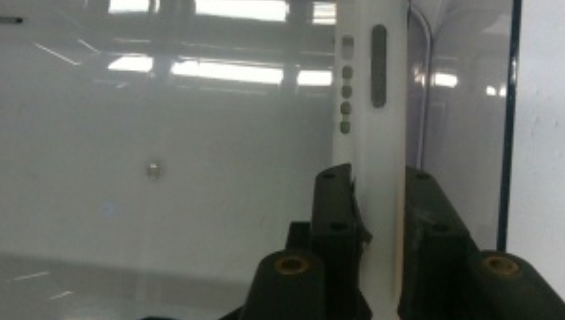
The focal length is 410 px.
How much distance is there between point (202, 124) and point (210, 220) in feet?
0.14

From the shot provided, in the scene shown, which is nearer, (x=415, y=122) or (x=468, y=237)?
(x=468, y=237)

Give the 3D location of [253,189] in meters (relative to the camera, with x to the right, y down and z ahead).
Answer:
(-0.012, 0.013, 0.177)

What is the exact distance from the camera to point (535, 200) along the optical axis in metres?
0.16

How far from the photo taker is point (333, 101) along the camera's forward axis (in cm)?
17.5

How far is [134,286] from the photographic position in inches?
7.17

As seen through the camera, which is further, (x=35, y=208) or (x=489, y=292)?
(x=35, y=208)

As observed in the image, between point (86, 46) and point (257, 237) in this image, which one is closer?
point (257, 237)

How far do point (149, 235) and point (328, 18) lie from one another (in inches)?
4.77

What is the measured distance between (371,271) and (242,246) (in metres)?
0.10

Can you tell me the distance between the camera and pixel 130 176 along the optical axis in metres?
0.19

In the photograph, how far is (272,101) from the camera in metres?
0.18

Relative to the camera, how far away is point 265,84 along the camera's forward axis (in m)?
0.18

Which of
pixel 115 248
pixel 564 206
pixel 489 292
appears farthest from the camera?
pixel 115 248

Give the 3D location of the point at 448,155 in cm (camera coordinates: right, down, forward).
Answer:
(6.9, -0.2, 16.5)

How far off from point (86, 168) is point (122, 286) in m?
0.05

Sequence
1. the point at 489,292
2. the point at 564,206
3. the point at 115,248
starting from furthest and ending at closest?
1. the point at 115,248
2. the point at 564,206
3. the point at 489,292

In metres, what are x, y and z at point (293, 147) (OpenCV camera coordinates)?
(0.005, -0.005, 0.176)

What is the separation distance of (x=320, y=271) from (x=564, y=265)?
13.7cm

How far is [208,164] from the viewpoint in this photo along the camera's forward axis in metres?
0.18

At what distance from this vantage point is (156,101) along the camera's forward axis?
7.45 inches

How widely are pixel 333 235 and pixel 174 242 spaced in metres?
0.12

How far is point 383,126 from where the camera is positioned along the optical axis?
3.07 inches
